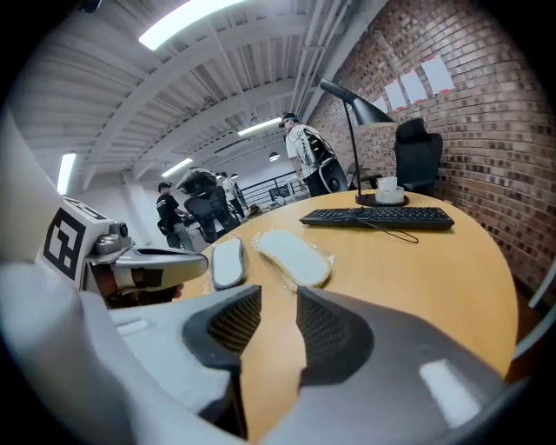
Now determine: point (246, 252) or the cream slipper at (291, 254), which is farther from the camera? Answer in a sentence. Of the two, point (246, 252) and the cream slipper at (291, 254), the farther is point (246, 252).
